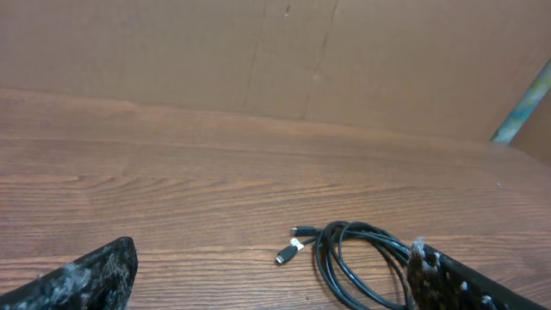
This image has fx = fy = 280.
how far point (238, 83) from the brown cardboard wall at (275, 52)
Report lengths in centimeters. Reply in plain English.
Answer: The estimated distance from the brown cardboard wall at (275, 52) to point (238, 83) is 10.3 cm.
what depth is point (238, 83) at
Report lengths in centimeters. Reply in plain English.
Answer: In this image, the depth of point (238, 83) is roughly 59.9 cm.
How far off is point (368, 143) from point (232, 282) (centimeters)? Reply in plain English.
Answer: The distance of point (232, 282) from point (368, 143) is about 48.5 cm.
From the camera, how far is the brown cardboard wall at (275, 52) (centimeters)? Reply in plain English.
Answer: The scene depth at the brown cardboard wall at (275, 52) is 58.6 cm.
Assess if point (143, 130) is at a larger distance from the camera than point (115, 251). Return a boolean.
Answer: True
If I'm looking through this camera, how far away is point (368, 143) (centimeters)? Reply in plain English.
Answer: From the lens, point (368, 143) is about 65.2 cm away.
Checking: how far is point (116, 266) from my camera right now (centimeters)? Reply in plain English.
Answer: The image puts point (116, 266) at a depth of 8.3 cm.
How far back from the lens is point (232, 282) (centimeters)? Reply in plain English.
Answer: The camera sees point (232, 282) at a depth of 27.0 cm.
